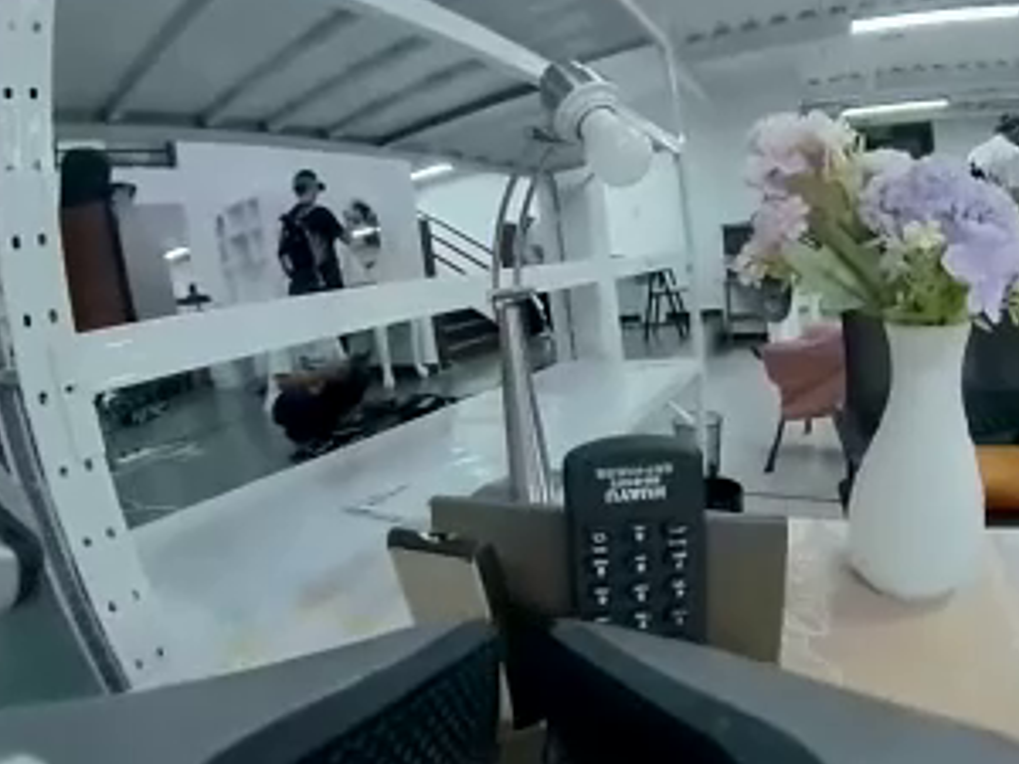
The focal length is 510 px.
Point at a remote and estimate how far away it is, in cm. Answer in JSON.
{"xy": [636, 538], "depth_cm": 17.3}
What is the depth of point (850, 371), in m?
1.113
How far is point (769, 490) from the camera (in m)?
2.064
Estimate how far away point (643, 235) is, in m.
4.557
